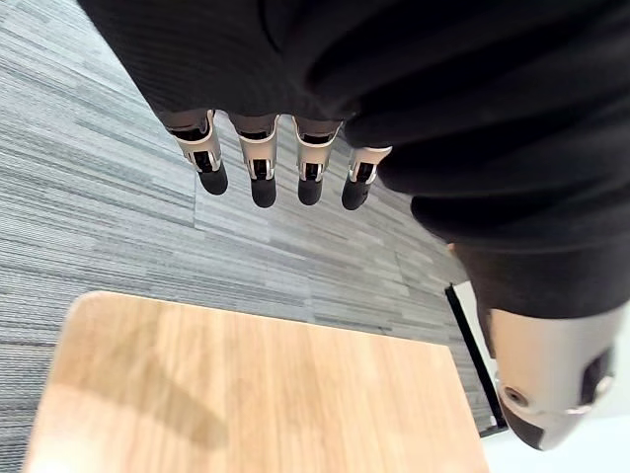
Question: Any idea how far the spot at (x=372, y=322) is from the spot at (x=216, y=238)? Report lengths in inches. Number only.
Answer: 26.1

Question: Any idea how far the spot at (x=548, y=146) is from the spot at (x=129, y=448)? Report lengths in inches. Number only.
Answer: 8.8

Question: Any idea how far the spot at (x=193, y=245) is from the spot at (x=222, y=420)? Report lengths in inches. Number only.
Answer: 26.5

Question: Need depth of the spot at (x=216, y=238) from the camera. Report lengths in inches. Number only.
Answer: 34.2

